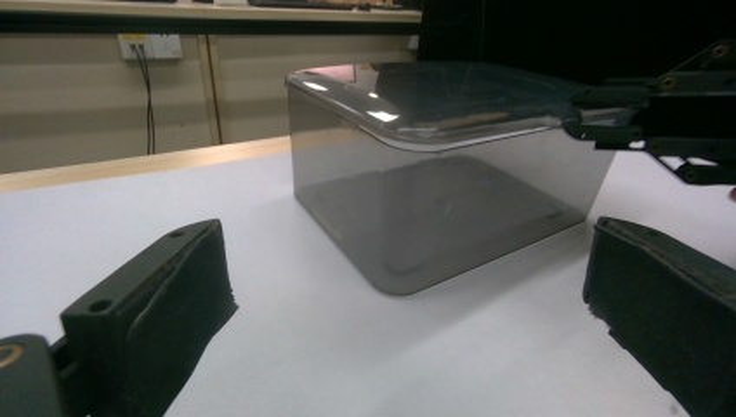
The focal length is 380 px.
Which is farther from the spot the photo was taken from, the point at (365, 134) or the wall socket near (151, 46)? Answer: the wall socket near (151, 46)
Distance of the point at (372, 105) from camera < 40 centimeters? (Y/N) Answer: Y
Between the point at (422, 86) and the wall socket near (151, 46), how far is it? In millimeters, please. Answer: roughly 1216 millimeters
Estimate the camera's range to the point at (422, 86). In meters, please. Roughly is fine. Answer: roughly 0.28 meters
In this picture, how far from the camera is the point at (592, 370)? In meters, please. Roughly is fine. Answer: roughly 0.20 meters
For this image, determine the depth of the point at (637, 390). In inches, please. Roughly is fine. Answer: roughly 8 inches
